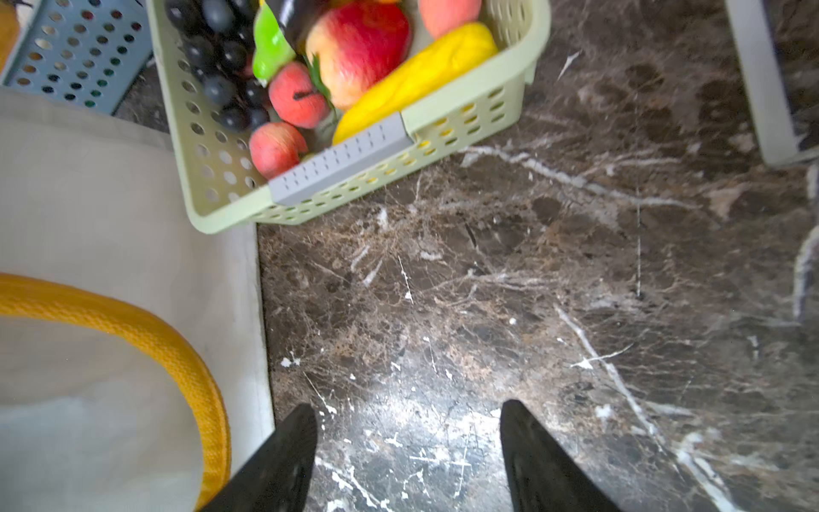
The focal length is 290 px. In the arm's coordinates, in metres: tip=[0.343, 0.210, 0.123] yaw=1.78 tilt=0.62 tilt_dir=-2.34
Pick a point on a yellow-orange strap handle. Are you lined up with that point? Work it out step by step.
Yellow-orange strap handle: pixel (177, 354)
Going straight down, the gripper lands at: (467, 336)
Offset right in the image: about -0.146 m
Offset up in the image: about 0.000 m
Image right, in the arm's axes = (cos(yaw), sin(yaw)) = (cos(1.78), sin(1.78)) = (-0.208, 0.978)
Image up, in the arm's axes = (-sin(yaw), cos(yaw)) = (-0.978, -0.208)
Move = offset right * image right + offset up * image up = -0.146 * (-0.208, 0.978) + 0.000 * (-0.978, -0.208) = (0.030, -0.143) m
New position = tip + move = (0.343, 0.210) + (0.030, -0.143) = (0.373, 0.067) m
Distance to move = sqrt(0.030^2 + (-0.143)^2) = 0.146 m
Lined up (within 0.02 m)? 0.146 >= 0.02, so no
